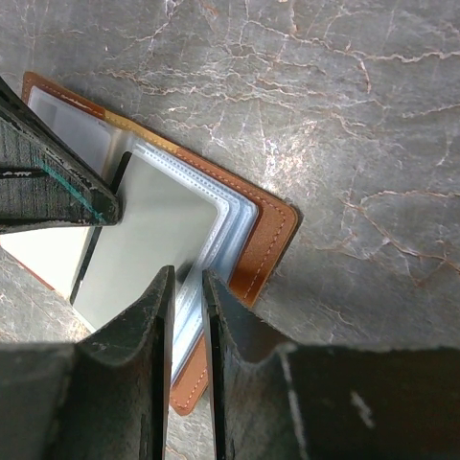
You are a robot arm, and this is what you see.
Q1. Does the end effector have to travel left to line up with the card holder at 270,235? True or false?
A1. False.

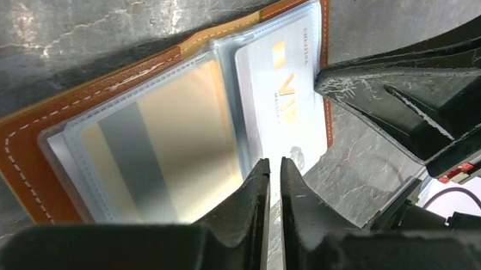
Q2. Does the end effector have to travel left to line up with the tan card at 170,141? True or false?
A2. True.

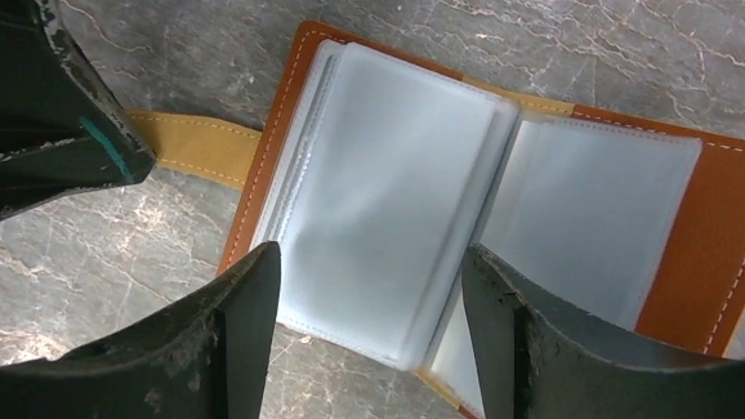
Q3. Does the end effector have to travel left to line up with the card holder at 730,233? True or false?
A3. False.

